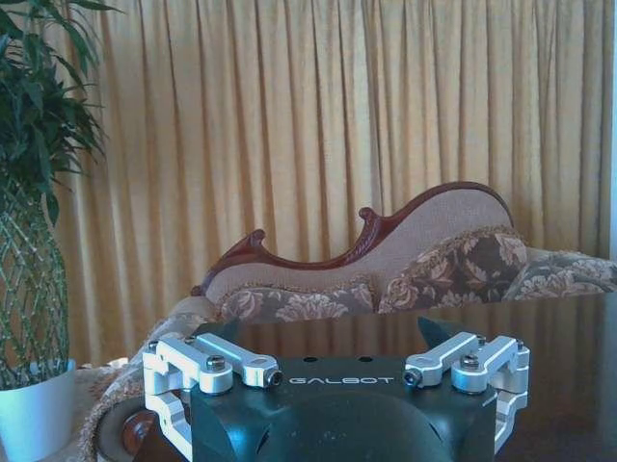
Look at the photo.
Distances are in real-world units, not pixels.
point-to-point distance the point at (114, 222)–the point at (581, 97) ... 3.2 m
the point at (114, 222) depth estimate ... 2.3 m
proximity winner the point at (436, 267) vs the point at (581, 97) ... The point at (436, 267)
